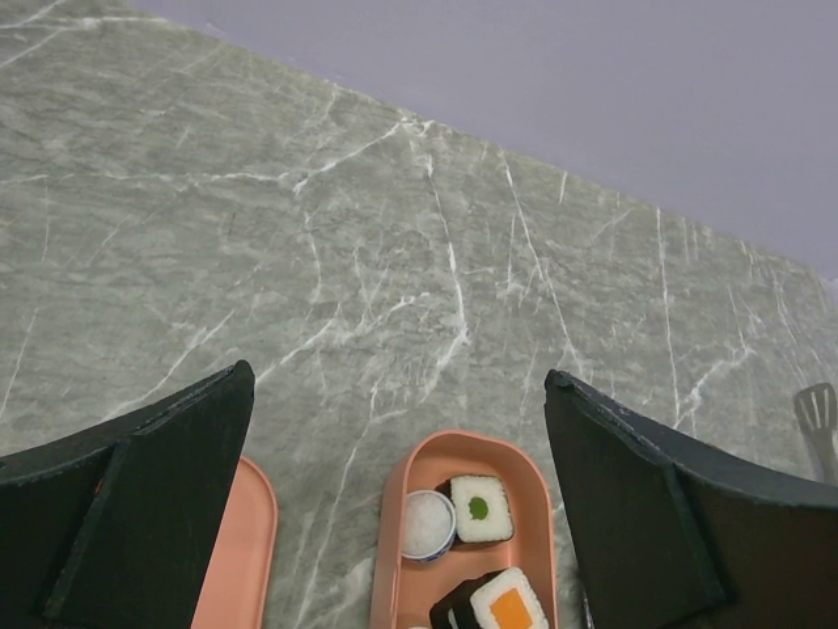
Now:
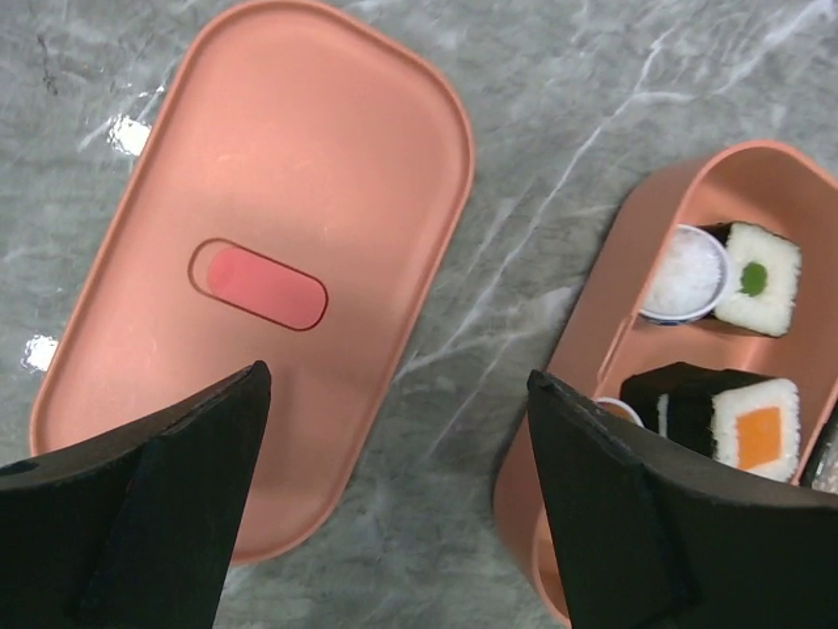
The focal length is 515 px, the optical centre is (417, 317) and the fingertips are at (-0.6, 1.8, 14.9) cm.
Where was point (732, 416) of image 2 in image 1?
[486, 606]
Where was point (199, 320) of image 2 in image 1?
out of view
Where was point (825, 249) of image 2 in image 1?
[514, 474]
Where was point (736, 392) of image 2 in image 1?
[482, 589]
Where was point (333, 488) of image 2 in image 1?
out of view
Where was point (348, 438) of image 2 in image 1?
out of view
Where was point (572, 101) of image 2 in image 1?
[333, 438]
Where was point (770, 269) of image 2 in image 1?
[486, 497]
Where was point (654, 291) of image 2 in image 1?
[413, 541]
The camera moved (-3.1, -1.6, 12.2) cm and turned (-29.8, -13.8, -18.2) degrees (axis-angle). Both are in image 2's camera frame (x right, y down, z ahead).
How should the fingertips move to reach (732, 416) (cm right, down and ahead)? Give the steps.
Match in image 1: (486, 606)
Lens distortion: small
With the camera's turn undone = (486, 606) rotated by (29.8, 13.8, 18.2) degrees = (554, 345)
Disparity in x = 554 - 732 = -178 px
Pixels from centre = 554 - 417 = 137 px
Depth = (focal length * move right - pixels from centre * move ahead) / disparity = (515 * (-3.1) - 137 * 12.2) / (-178) = (-1596.5 - 1671.4) / (-178) = -3267.9 / (-178) = 18.4 cm
Right of the camera: about 11.4 cm
Down from the camera: about 3.6 cm
From the fingertips = (right, down, depth) - fingertips = (11.4, 3.6, 18.4) - (-0.6, 1.8, 14.9) = (12.0, 1.8, 3.5) cm
Between the fingers? no
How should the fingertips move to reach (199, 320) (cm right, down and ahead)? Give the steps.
Match in image 1: out of view, so can't triangulate
Estimated depth: about 17.0 cm
Right of the camera = (x - centre x) * depth / focal length = (199 - 417) * 17.0 / 515 = -7.2 cm
Down from the camera = (y - centre y) * depth / focal length = (320 - 317) * 17.0 / 515 = 0.1 cm
From the fingertips = (right, down, depth) - fingertips = (-7.2, 0.1, 17.0) - (-0.6, 1.8, 14.9) = (-6.6, -1.7, 2.1) cm
Between the fingers? no
